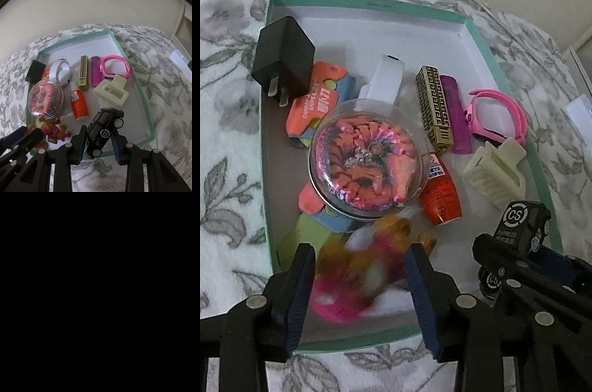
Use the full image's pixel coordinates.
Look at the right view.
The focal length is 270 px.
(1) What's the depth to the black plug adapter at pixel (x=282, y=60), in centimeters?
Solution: 13.9
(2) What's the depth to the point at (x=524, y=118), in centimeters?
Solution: 22.6
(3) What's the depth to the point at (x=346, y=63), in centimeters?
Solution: 21.7
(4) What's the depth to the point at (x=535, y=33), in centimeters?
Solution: 39.6
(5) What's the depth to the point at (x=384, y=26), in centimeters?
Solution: 24.8
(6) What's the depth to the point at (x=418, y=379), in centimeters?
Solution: 16.6
